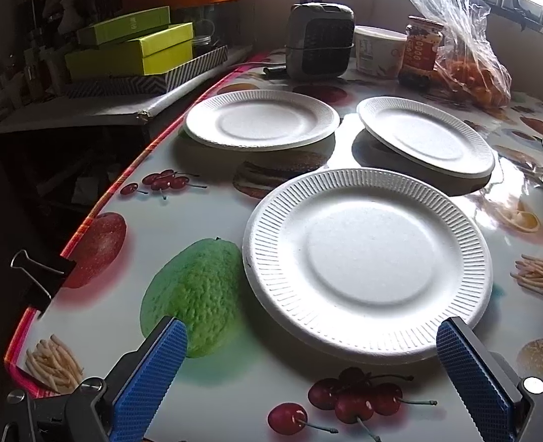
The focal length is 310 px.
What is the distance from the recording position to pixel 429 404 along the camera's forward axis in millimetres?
126

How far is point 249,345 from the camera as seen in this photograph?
163mm

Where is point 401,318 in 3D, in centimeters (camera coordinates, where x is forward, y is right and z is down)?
(16.6, 7.6, 5.8)

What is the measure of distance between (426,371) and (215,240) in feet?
0.54

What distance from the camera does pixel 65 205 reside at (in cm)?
69.3

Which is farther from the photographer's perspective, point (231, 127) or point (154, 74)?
point (154, 74)

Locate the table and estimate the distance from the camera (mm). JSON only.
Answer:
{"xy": [231, 403], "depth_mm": 138}

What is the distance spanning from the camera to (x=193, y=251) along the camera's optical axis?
0.22 m

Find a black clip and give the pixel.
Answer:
[40, 272]

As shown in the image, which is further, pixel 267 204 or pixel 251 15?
pixel 251 15

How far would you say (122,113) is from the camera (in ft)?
1.42

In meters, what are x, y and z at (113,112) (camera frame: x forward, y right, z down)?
(0.441, -0.264, -0.176)

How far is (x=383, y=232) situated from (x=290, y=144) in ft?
0.39

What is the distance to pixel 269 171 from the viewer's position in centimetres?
28.3

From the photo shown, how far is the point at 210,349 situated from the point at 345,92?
414 millimetres

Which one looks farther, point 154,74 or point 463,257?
point 154,74

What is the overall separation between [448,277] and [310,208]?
0.12m

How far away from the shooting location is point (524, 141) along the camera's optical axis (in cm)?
35.5

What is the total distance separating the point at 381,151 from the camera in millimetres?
307
